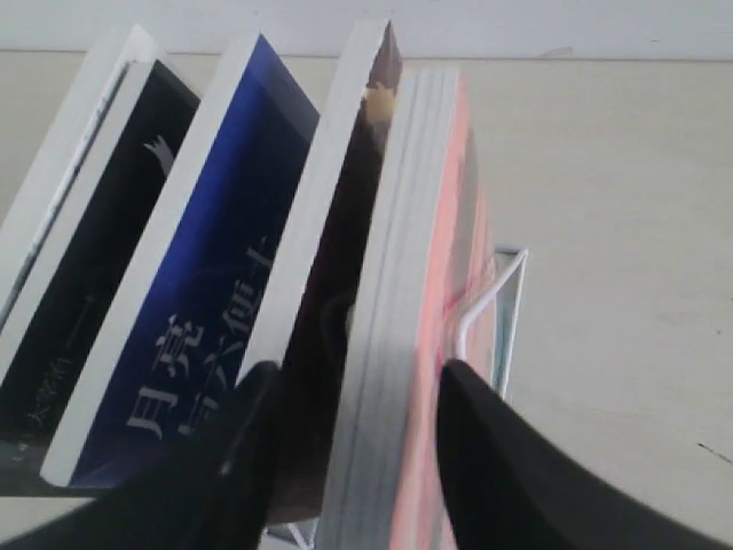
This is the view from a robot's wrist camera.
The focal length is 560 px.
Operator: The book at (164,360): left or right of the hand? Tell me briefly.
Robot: Left, judging by the image.
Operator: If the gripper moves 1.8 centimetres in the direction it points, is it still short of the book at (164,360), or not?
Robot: yes
